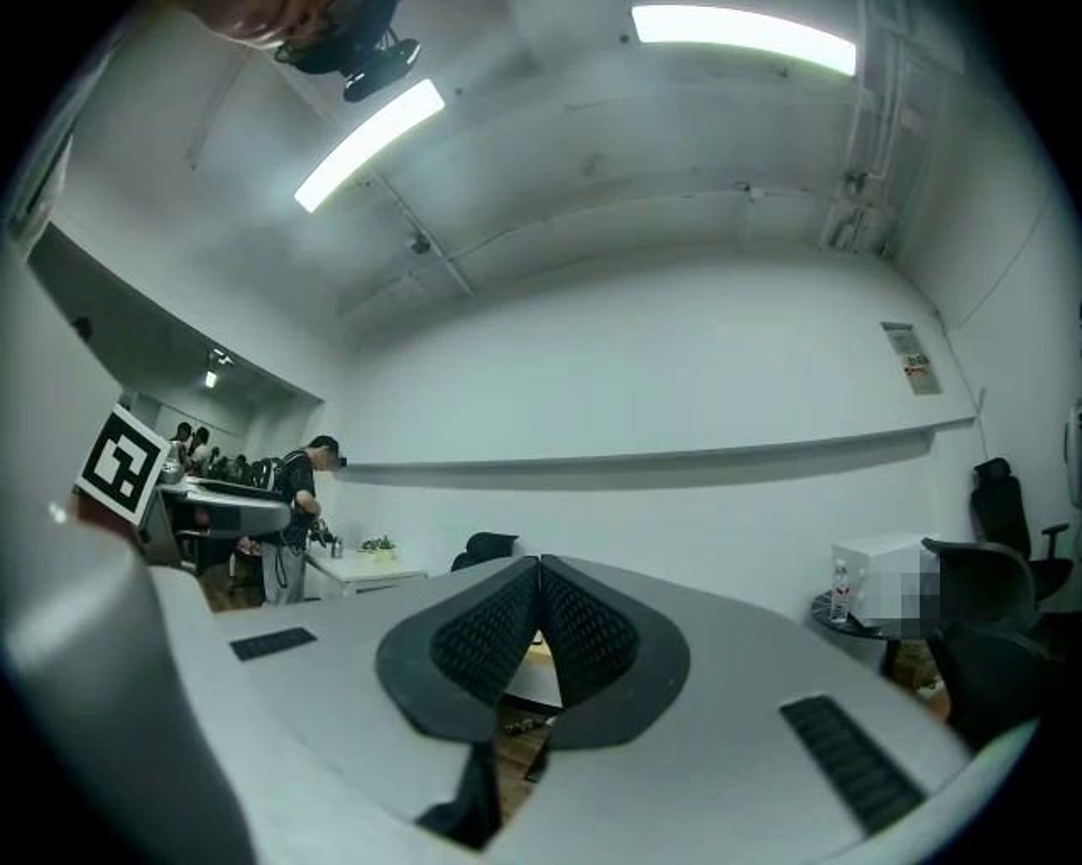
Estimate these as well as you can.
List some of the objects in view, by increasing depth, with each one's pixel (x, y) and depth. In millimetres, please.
- black office chair: [487, 546]; 1347 mm
- green potted plant: [382, 549]; 1615 mm
- white desk: [328, 578]; 1847 mm

